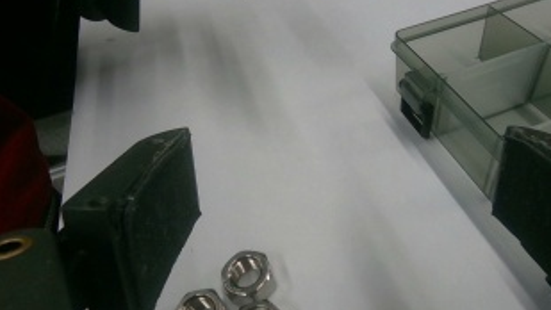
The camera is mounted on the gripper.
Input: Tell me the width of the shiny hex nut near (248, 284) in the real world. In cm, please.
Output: 2.0 cm
